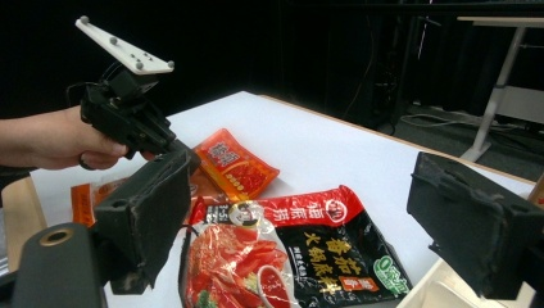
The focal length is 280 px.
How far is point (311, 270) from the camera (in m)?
0.26
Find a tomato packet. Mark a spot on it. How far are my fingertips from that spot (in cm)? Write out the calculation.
Where the fingertips would meet: pixel (293, 174), depth ≈ 11.2 cm
Tomato packet: pixel (293, 250), depth ≈ 27.6 cm
Ahead = object depth − fingertip depth = 27.6 − 11.2 = 16.4 cm
Right of the fingertips ≈ 1.3 cm
Down from the fingertips ≈ 8.8 cm
Total distance = √(ahead² + right² + down²) = √(16.4² + 1.3² + 8.8²) = 18.7 cm
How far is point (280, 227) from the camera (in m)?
0.30
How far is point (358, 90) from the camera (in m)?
1.58
